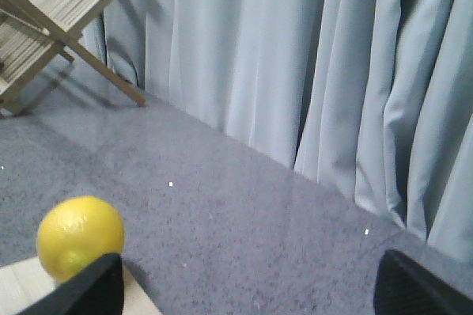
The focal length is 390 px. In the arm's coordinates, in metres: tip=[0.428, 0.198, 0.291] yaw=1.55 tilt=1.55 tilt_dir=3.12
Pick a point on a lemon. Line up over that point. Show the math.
Lemon: pixel (81, 229)
Where the gripper would land: below the picture
Gap right in the picture ~ -0.120 m
Gap up in the picture ~ 0.159 m
Picture right, in the arm's axes = (cos(yaw), sin(yaw)) = (cos(1.55), sin(1.55)) = (0.021, 1.000)
Picture up, in the arm's axes = (-sin(yaw), cos(yaw)) = (-1.000, 0.021)
Move = gap right * picture right + gap up * picture up = -0.120 * (0.021, 1.000) + 0.159 * (-1.000, 0.021) = (-0.162, -0.117) m
Goal = tip + move = (0.428, 0.198) + (-0.162, -0.117) = (0.266, 0.081) m
Distance to move = sqrt((-0.162)**2 + (-0.117)**2) = 0.200 m
Lined up to begin with (within 0.02 m)? 0.200 >= 0.02, so no
